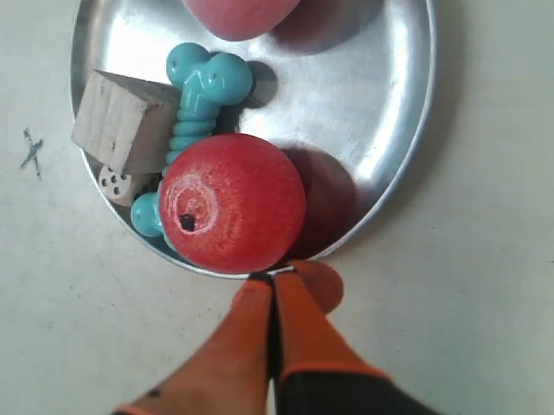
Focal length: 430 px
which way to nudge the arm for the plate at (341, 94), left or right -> right
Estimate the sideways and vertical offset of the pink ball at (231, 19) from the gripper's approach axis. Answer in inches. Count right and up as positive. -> (-0.8, 3.0)
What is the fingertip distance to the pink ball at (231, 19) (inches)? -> 6.3
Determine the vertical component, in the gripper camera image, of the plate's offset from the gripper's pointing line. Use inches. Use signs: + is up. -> 1.4
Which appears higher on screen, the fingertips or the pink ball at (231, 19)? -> the pink ball at (231, 19)
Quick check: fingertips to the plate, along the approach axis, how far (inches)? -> 5.9
